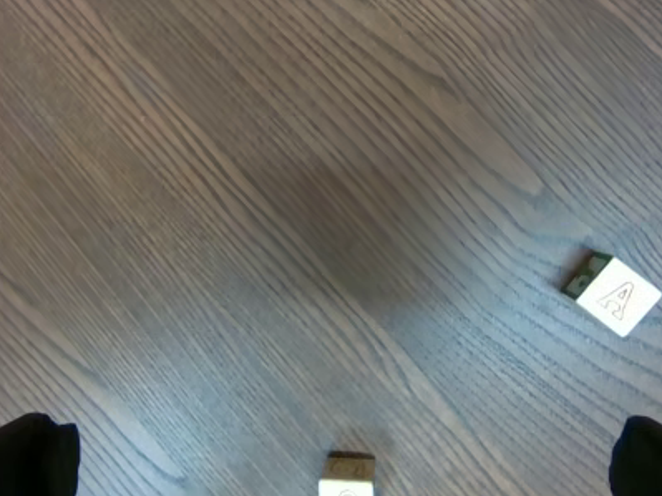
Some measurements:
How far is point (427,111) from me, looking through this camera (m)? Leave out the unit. 0.305
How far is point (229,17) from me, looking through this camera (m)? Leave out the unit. 0.317
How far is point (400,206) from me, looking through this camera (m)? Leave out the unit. 0.311
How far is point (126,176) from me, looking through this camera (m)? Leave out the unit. 0.333
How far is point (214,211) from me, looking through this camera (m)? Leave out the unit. 0.327
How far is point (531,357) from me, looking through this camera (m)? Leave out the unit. 0.307
